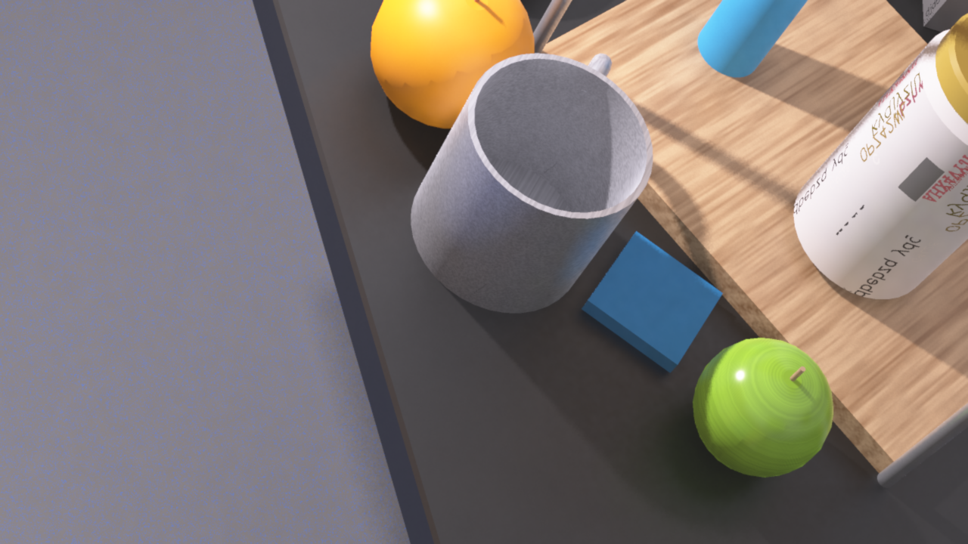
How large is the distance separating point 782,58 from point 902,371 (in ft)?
0.626

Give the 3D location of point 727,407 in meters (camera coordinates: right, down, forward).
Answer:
(0.109, 0.061, 0.789)

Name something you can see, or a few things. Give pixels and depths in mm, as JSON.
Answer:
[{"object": "mug", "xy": [547, 158], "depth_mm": 861}]

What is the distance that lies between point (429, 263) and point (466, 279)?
22 mm

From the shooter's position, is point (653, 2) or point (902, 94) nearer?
point (902, 94)

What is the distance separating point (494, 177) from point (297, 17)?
178mm

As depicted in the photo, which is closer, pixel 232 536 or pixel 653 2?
pixel 653 2

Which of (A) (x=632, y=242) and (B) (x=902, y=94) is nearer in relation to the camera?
(B) (x=902, y=94)

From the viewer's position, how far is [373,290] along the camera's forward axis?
81.2cm

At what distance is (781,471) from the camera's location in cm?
80.0

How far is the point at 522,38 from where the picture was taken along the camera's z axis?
32.80 inches

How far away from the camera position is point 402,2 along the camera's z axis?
0.826m

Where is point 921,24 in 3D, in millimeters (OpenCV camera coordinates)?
(256, -145, 1028)

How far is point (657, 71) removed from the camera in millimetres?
921

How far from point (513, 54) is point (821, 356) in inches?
8.32

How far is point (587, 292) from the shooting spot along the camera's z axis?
852 millimetres

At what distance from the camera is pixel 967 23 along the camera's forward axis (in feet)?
2.590

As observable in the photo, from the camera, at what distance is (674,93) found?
91.7 cm
